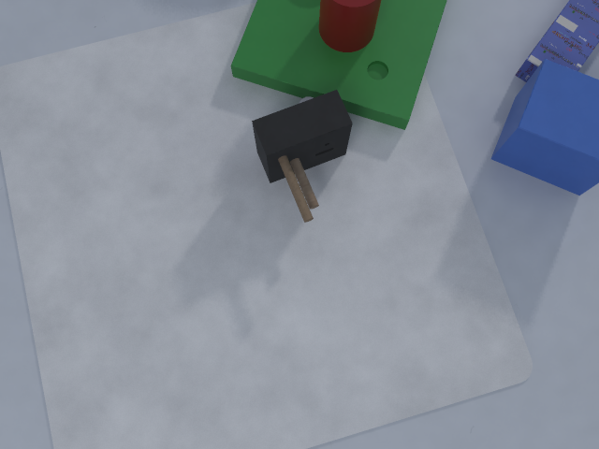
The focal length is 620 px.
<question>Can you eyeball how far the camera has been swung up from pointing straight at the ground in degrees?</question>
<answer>15°</answer>
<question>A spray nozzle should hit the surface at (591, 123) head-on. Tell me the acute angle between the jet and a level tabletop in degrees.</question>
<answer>90°</answer>
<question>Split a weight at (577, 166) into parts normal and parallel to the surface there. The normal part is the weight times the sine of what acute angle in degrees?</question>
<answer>0°</answer>
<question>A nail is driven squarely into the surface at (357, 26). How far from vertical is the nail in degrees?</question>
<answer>90°</answer>
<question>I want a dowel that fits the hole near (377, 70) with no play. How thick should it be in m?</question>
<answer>0.02 m</answer>
